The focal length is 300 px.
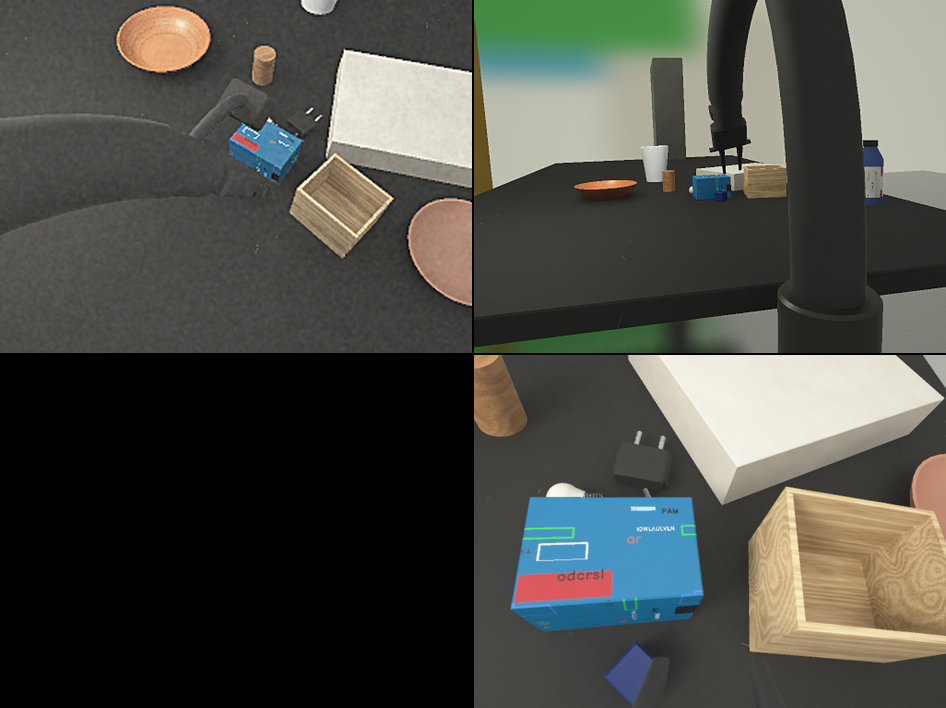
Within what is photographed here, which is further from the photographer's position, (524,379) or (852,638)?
(524,379)

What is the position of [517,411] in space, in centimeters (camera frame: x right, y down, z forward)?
(-14.3, -8.9, 22.6)

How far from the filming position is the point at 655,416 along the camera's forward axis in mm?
272

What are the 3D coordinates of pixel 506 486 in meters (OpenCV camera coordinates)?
(-0.142, -0.032, 0.212)

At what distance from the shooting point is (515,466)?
22.1 cm

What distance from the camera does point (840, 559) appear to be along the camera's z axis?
0.233 m

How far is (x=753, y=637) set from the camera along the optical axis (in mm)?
187

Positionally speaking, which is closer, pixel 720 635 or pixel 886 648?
pixel 886 648

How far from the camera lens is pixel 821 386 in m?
0.261

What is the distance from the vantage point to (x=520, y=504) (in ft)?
0.681

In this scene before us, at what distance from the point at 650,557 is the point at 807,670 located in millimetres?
124

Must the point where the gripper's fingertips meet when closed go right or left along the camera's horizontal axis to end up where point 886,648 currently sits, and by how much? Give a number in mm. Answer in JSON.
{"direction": "right", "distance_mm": 92}

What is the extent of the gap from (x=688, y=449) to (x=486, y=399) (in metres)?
0.143

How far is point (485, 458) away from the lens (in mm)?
219

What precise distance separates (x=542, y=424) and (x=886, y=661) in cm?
30.4

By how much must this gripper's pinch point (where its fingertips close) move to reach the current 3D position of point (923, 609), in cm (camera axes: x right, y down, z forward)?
(12.3, -0.6, 5.5)

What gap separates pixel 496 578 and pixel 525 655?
0.168 feet

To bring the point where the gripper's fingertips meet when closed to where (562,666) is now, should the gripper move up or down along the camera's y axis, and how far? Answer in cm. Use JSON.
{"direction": "down", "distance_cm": 2.3}

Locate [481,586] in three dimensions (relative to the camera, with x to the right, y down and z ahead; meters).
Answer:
(-0.134, 0.032, 0.179)

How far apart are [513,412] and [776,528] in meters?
0.207

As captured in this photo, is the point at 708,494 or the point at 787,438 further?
the point at 708,494

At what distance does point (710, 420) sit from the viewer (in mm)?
215

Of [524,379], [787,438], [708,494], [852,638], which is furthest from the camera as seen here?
[524,379]

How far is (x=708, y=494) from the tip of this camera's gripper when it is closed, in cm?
14.7

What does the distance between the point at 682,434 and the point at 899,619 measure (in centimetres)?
20.8

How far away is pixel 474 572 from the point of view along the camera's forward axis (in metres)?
0.182

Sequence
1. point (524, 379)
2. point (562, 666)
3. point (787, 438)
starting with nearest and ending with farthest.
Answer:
1. point (562, 666)
2. point (787, 438)
3. point (524, 379)
